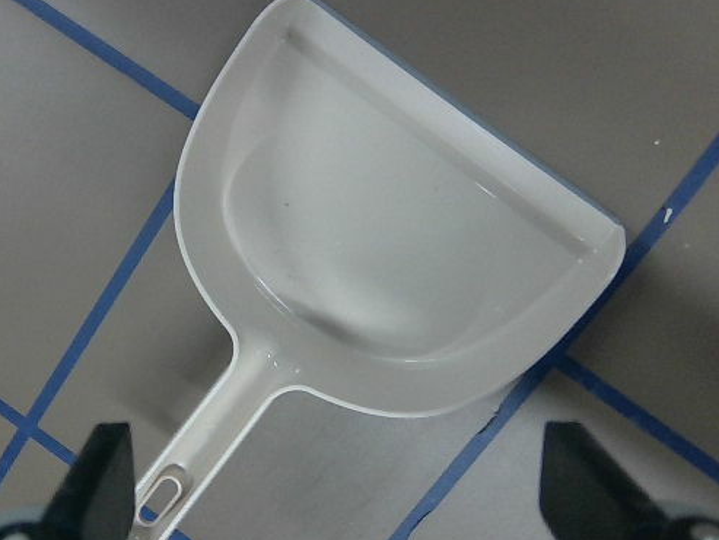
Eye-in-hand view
- fingers to the handle seen at column 255, row 375 how far
Roughly is fine.
- ~199 millimetres
